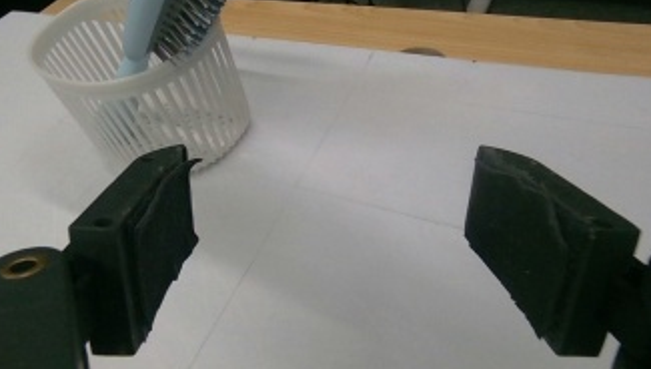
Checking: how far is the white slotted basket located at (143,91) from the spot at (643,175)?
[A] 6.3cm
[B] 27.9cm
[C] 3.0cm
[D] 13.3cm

B

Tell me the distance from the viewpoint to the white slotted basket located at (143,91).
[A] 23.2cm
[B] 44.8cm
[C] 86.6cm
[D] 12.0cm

A

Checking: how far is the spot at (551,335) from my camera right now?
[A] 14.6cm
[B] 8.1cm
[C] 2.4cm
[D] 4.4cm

B

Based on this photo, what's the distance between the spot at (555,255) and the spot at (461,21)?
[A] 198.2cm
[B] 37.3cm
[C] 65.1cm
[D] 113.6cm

B

